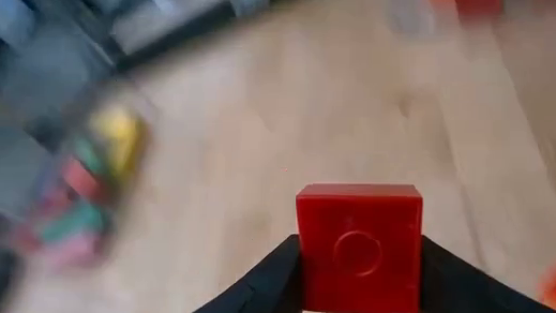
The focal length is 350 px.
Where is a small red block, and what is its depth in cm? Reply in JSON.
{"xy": [358, 219], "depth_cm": 8.5}
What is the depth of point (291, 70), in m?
0.35
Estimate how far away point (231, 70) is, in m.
0.40
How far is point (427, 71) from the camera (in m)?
0.27
